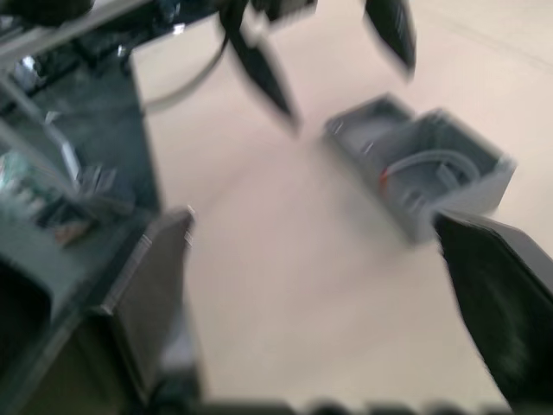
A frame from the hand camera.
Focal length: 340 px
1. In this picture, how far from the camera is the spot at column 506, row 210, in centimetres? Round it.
24 cm
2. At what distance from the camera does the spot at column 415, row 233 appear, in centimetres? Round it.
23 cm
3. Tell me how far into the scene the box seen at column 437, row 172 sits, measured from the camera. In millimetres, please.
267 mm
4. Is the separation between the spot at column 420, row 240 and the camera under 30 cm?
Yes
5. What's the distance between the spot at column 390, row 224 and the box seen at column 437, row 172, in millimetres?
58 mm
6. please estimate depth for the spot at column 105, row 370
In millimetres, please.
61 mm
